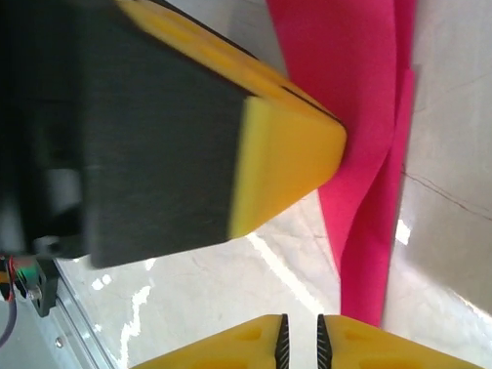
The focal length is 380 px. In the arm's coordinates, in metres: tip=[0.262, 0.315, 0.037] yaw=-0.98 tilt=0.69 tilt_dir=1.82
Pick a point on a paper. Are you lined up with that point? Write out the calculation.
Paper: pixel (342, 8)
Going straight down, the gripper lands at: (367, 284)
Gap right in the image ≈ -0.008 m
Gap up in the image ≈ 0.079 m
Image right, in the arm's axes = (cos(yaw), sin(yaw)) = (cos(-0.98), sin(-0.98)) = (0.557, -0.830)
Image up, in the arm's axes = (-sin(yaw), cos(yaw)) = (0.830, 0.557)
Move = gap right × image right + gap up × image up = -0.008 × (0.557, -0.830) + 0.079 × (0.830, 0.557) = (0.061, 0.051) m
Goal = tip + move = (0.262, 0.315) + (0.061, 0.051) = (0.323, 0.366) m
Distance to move = √(0.061² + 0.051²) = 0.080 m
Lined up (within 0.02 m)? 0.080 ≥ 0.02, so no
